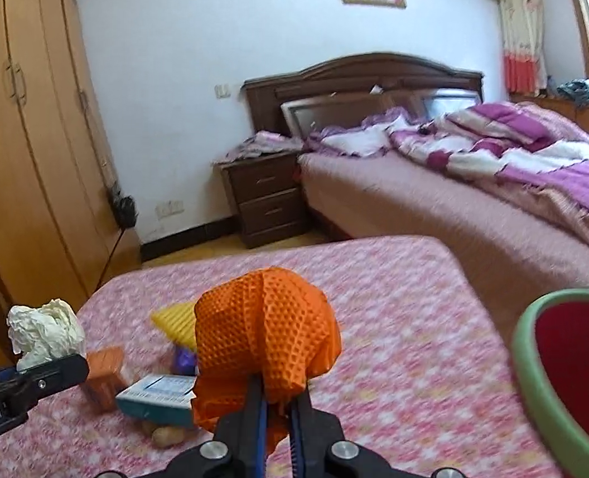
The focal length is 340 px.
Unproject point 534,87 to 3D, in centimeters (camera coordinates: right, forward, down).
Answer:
(229.9, 248.5, -158.3)

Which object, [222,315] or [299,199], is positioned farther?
[299,199]

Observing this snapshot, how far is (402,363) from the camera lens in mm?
277

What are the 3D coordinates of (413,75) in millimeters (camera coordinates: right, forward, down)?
(923, 2351, -1308)

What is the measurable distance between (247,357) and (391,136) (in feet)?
6.650

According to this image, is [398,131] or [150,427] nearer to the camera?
[150,427]

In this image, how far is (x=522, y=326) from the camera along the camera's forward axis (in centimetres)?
25.0

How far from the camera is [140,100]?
185.6 cm

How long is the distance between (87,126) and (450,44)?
2.792 metres

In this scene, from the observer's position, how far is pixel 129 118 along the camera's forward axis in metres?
1.866

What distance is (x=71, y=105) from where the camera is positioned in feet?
4.013

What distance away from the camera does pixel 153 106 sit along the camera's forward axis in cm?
189.7

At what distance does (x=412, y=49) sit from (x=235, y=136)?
1.580m

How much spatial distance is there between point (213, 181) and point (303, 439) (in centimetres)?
219.8

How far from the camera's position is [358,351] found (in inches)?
11.82

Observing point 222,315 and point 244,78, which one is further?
point 244,78

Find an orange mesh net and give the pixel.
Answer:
[269,335]

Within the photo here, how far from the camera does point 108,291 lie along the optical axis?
0.519 meters
